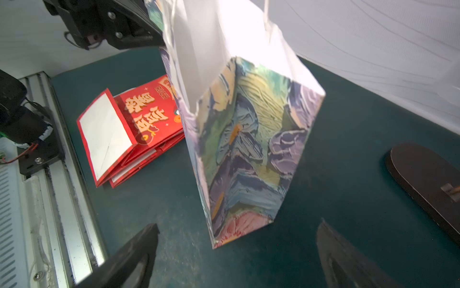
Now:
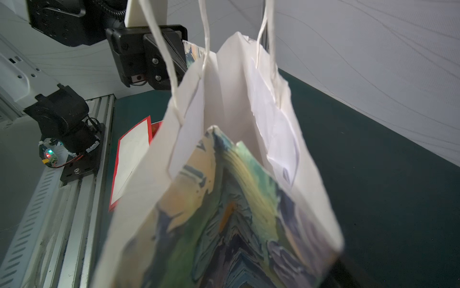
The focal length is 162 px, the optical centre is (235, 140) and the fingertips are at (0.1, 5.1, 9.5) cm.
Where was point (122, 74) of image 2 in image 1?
[77, 35]
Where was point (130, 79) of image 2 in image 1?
[87, 40]
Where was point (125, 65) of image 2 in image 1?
[79, 23]
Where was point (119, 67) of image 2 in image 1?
[71, 27]
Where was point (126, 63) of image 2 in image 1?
[79, 21]
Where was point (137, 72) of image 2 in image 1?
[92, 31]
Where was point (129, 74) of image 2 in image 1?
[85, 34]
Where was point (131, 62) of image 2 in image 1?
[84, 19]
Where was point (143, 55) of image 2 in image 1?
[95, 10]
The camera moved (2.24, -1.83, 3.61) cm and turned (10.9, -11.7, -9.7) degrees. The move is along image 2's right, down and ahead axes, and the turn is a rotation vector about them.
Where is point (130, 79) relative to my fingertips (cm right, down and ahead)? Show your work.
Match in image 1: (87, 40)
Lens distortion: small
With the camera's turn undone = (87, 40) rotated by (-10.9, 11.7, 9.7) degrees = (160, 72)
Parallax in x = 160 - 130 = 30 px
Pixels from centre = 160 - 235 = -75 px
Depth = (focal length * move right - pixels from centre * move ahead) / parallax = (162 * 2.24 - (-75) * 3.61) / 30 = (362.88 - (-270.75)) / 30 = 633.63 / 30 = 21.1 cm
Right of the camera: about -13.8 cm
Down from the camera: about -7.4 cm
From the fingertips = (right, down, depth) - fingertips = (-13.8, -7.4, 21.1) - (0.1, 5.1, 9.5) = (-13.9, -12.5, 11.6) cm
Is that point where the fingertips would close? no
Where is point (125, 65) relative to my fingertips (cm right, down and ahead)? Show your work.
Match in image 1: (79, 23)
Lens distortion: small, but non-square pixels can throw off triangulation
Depth: about 20.6 cm
Right of the camera: about -14.1 cm
Down from the camera: about -8.9 cm
From the fingertips = (right, down, depth) - fingertips = (-14.1, -8.9, 20.6) - (0.1, 5.1, 9.5) = (-14.2, -14.0, 11.1) cm
Is that point where the fingertips would close? no
